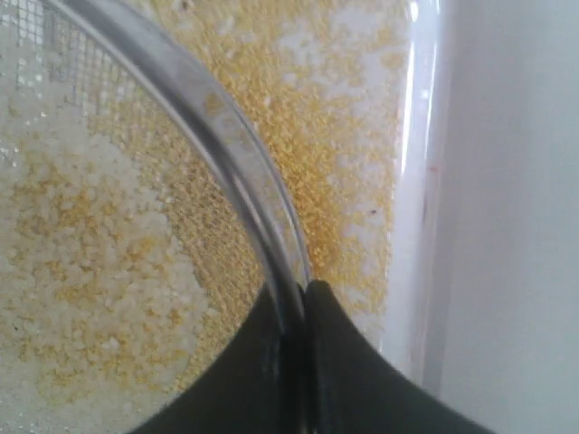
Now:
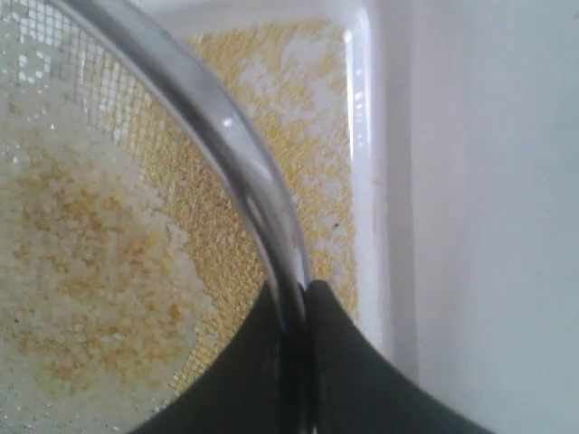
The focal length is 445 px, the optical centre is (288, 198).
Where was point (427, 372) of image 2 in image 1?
[455, 371]
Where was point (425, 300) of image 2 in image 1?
[464, 296]
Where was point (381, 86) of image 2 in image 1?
[448, 68]
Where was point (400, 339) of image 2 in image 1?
[430, 336]
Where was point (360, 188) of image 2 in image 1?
[411, 174]
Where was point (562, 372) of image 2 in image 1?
out of view
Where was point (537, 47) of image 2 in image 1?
out of view
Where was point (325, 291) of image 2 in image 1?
on the gripper
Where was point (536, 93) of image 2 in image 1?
out of view
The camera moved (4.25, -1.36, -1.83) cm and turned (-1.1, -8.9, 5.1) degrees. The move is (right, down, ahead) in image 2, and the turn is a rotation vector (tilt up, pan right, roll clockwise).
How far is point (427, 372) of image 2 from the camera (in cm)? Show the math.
Same point in image 1: (455, 371)
Lens distortion: small
Corrected for the turn = (455, 371) rotated by (1.1, 8.9, -5.1) degrees = (554, 354)
Parallax in x = 554 − 427 = 127 px
Pixels from centre = 554 − 288 = 266 px
Depth = (focal length × move right − pixels from centre × move ahead) ÷ parallax = (445 × 4.25 − 266 × (-1.83)) ÷ 127 = (1891.25 − (-486.78)) ÷ 127 = 2378.03 ÷ 127 = 18.7 cm
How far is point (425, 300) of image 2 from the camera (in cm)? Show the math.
Same point in image 1: (464, 296)
Lens distortion: small
Corrected for the turn = (464, 296) rotated by (1.1, 8.9, -5.1) degrees = (558, 274)
Parallax in x = 558 − 425 = 133 px
Pixels from centre = 558 − 288 = 270 px
Depth = (focal length × move right − pixels from centre × move ahead) ÷ parallax = (445 × 4.25 − 270 × (-1.83)) ÷ 133 = (1891.25 − (-494.1)) ÷ 133 = 2385.35 ÷ 133 = 17.9 cm
